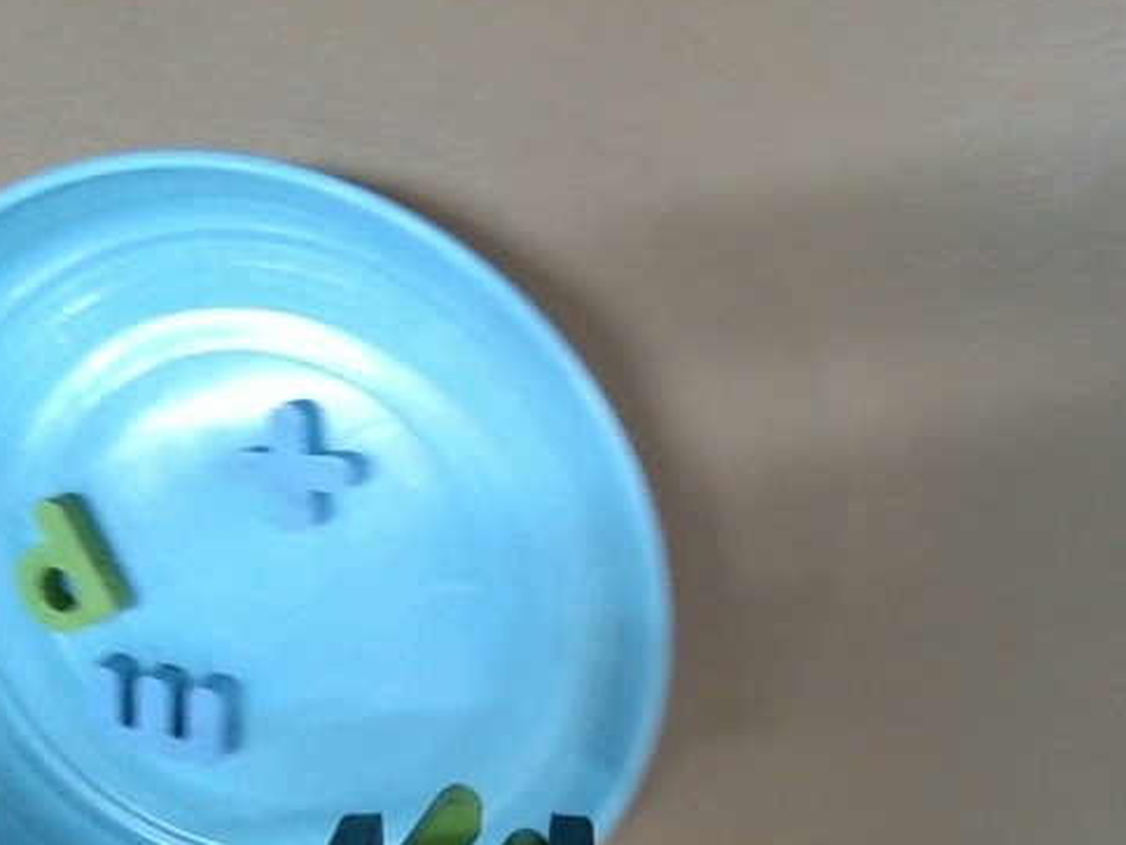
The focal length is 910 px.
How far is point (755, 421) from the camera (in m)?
0.203
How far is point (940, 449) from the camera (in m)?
0.201
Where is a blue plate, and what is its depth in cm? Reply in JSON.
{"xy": [358, 489], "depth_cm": 21.4}
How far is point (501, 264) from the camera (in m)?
0.199
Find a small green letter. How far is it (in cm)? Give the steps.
Location: (73, 584)
Edges: (35, 512), (92, 625)
Apparent span = sqrt((92 - 35)^2 + (625 - 512)^2) = 127 px
Real span: about 3.0 cm
Depth = focal length * real span / apparent span = 910 * 3.0 / 127 = 21.5 cm
